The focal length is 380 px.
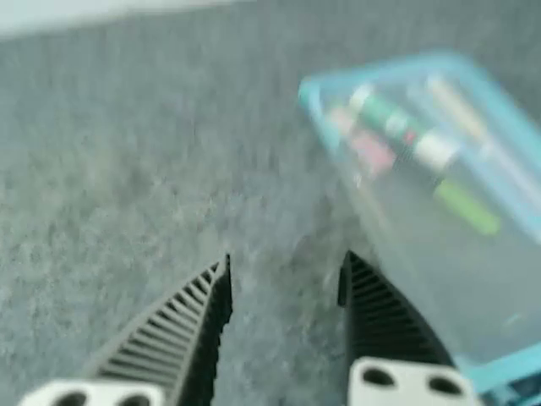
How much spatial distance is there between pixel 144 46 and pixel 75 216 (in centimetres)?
16.9

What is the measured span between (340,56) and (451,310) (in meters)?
0.21

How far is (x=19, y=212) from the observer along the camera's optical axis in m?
0.25

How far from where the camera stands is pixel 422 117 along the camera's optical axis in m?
0.26

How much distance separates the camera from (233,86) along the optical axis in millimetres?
296

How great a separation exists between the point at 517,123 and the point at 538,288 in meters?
0.11

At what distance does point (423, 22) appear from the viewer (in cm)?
31.4

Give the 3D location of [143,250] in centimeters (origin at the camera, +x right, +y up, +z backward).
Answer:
(-7.6, -2.8, -23.1)

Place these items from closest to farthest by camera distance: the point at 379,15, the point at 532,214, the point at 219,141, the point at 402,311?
the point at 402,311 → the point at 532,214 → the point at 219,141 → the point at 379,15

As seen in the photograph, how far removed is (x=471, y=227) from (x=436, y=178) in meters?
0.04

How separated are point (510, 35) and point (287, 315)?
0.899ft

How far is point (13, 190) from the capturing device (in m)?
0.26

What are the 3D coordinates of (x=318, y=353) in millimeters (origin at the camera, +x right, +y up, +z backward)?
(25, -76, -195)

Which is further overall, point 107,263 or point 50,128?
point 50,128

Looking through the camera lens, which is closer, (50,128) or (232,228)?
(232,228)

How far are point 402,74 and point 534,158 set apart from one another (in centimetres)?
10.5

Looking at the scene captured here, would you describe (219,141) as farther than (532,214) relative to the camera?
Yes

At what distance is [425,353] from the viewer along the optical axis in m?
0.08

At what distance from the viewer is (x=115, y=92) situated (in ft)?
1.00

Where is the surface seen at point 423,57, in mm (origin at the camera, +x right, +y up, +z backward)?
(117, 112, -291)

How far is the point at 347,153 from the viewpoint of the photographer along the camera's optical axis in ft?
0.82

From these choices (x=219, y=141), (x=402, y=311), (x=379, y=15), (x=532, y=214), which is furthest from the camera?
(x=379, y=15)

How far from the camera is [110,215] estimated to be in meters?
0.25
